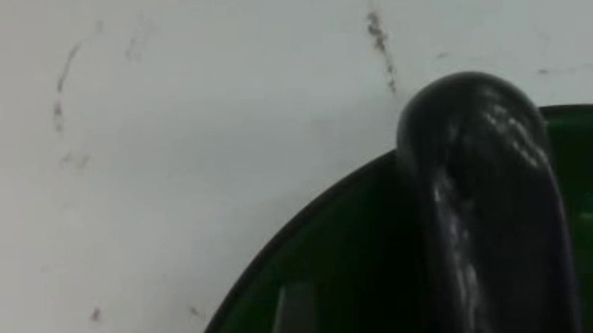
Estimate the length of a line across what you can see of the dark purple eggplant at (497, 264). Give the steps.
True span ≈ 3.4 cm
Edges: (433, 279), (570, 249)
Span in the image = √((570 - 433)² + (279 - 249)²) = 140 px
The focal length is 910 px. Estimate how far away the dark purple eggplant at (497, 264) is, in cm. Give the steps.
Distance = focal length × true span / span in the image = 910 × 3.4 / 140 = 22.1 cm
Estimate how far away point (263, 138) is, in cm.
30.5
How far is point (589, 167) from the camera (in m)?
0.273
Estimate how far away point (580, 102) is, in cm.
30.2
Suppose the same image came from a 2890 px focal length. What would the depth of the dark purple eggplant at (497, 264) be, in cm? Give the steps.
Distance = focal length × true span / span in the image = 2890 × 3.4 / 140 = 70.2 cm
